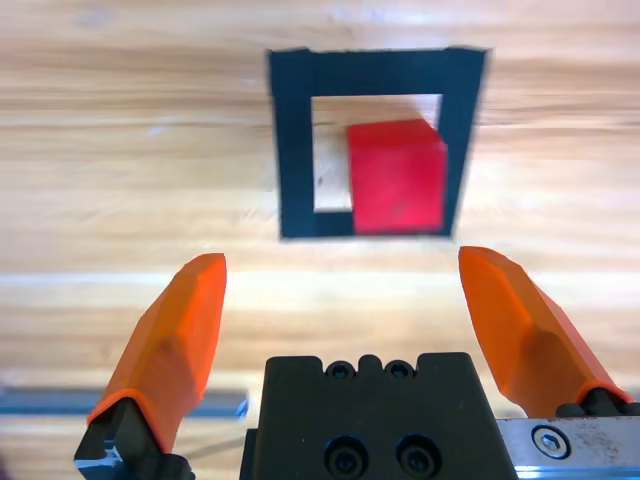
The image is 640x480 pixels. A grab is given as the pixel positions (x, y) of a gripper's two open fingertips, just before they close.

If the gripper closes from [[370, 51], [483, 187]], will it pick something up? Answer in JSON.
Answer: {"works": false, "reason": "slips"}

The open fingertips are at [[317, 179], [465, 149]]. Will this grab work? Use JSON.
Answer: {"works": true}

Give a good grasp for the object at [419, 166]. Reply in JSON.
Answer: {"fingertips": [[325, 169], [451, 160]]}

